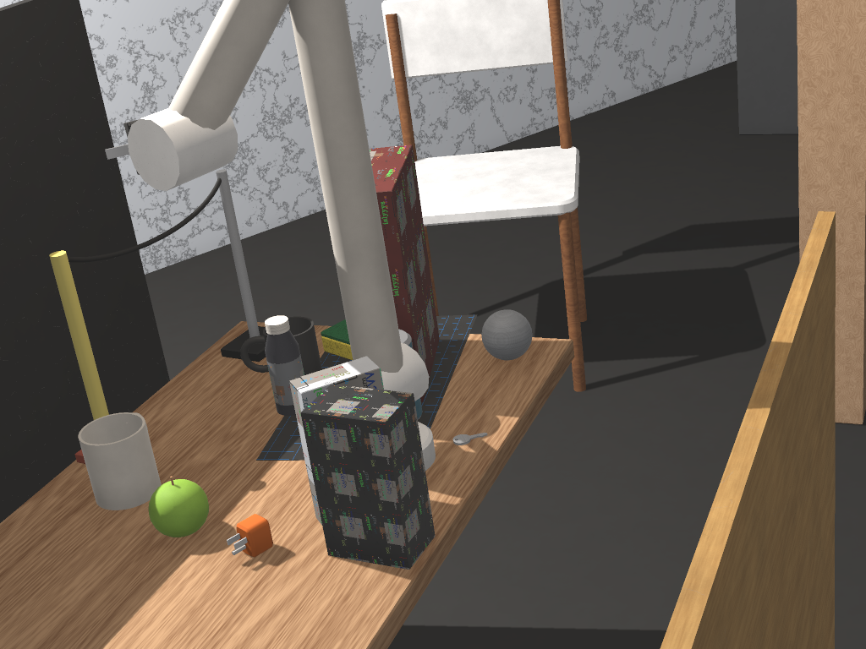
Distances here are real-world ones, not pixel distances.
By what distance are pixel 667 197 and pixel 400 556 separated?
289.2cm

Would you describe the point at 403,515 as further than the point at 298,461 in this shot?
No

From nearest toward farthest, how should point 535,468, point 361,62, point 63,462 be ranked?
point 63,462 → point 535,468 → point 361,62

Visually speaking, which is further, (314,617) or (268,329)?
(268,329)

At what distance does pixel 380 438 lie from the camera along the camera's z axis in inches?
48.51

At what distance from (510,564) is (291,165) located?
7.227 ft

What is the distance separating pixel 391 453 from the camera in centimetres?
123.8

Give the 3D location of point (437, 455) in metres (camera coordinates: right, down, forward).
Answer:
(0.005, 0.154, 1.497)

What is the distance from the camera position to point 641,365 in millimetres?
2975

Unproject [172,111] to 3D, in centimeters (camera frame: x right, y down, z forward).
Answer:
(-25.4, -20.8, 123.4)

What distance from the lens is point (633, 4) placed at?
499.1 cm

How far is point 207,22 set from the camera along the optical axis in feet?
12.753

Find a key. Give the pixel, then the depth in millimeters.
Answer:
(466, 439), 1516 millimeters

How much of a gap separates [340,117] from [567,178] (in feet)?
5.252

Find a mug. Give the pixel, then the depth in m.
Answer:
(121,461), 1.451 m

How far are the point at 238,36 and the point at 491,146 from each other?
3544mm

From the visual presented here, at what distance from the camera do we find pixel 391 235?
1529mm

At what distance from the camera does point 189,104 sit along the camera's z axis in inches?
48.40

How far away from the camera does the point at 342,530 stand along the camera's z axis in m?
1.309
